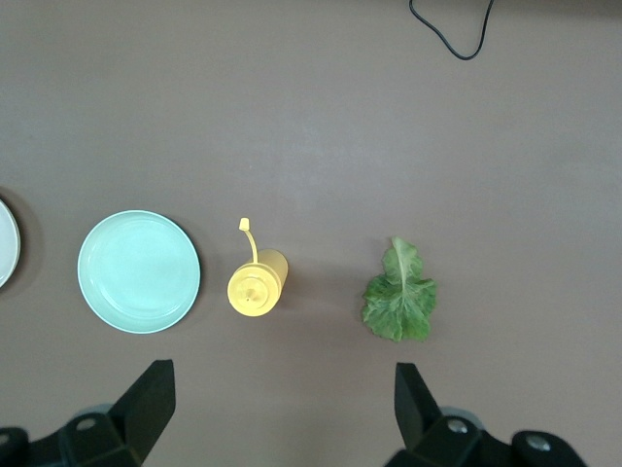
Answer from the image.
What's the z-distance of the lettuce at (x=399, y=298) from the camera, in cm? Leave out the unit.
59.1
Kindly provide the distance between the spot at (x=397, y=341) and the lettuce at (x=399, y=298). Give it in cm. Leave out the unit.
7.3
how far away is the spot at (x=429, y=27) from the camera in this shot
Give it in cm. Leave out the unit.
57.7
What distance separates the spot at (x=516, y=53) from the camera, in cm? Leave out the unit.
57.6
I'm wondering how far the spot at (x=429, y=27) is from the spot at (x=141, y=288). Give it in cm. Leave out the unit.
61.6
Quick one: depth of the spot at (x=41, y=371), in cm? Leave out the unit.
63.9
